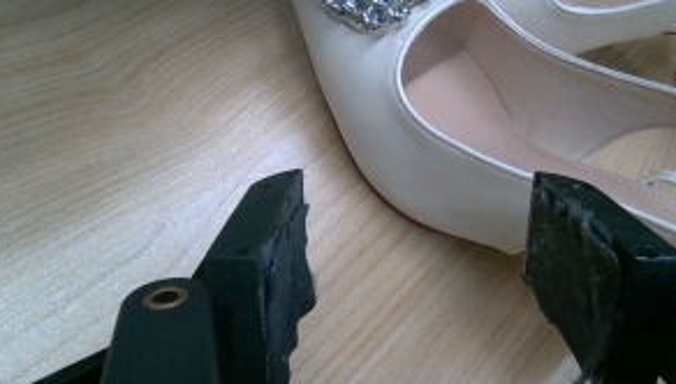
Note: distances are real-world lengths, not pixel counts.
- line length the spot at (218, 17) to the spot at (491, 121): 11 cm.
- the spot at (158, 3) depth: 19 cm.
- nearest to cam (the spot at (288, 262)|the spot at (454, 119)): The spot at (288, 262).
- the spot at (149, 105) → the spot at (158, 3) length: 4 cm.
